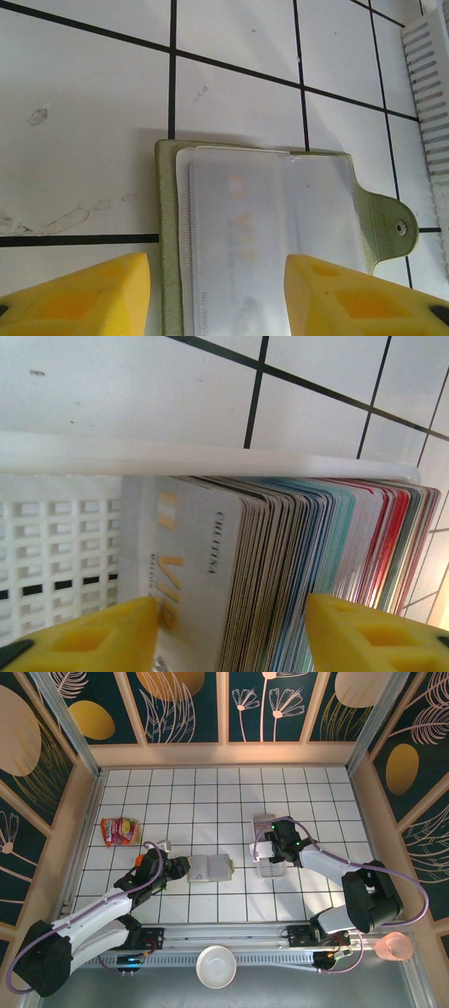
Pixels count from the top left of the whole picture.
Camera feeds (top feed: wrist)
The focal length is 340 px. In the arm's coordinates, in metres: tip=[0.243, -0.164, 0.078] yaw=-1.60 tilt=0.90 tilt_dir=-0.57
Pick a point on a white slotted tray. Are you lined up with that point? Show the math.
White slotted tray: pixel (443, 163)
Going straight down, the gripper lands at: (129, 260)
Gap right in the image ≈ 0.261 m
Gap up in the image ≈ 0.071 m
Image right, in the arm's axes = (cos(yaw), sin(yaw)) = (cos(-1.60), sin(-1.60)) = (-0.029, -1.000)
Image up, in the arm's axes = (-sin(yaw), cos(yaw)) = (1.000, -0.029)
Move = gap right × image right + gap up × image up = 0.261 × (-0.029, -1.000) + 0.071 × (1.000, -0.029) = (0.063, -0.263) m
New position = tip + move = (0.243, -0.164) + (0.063, -0.263) = (0.306, -0.427) m
Distance to move = √(0.063² + (-0.263)²) = 0.270 m
Lined up (within 0.02 m)? 0.270 ≥ 0.02, so no
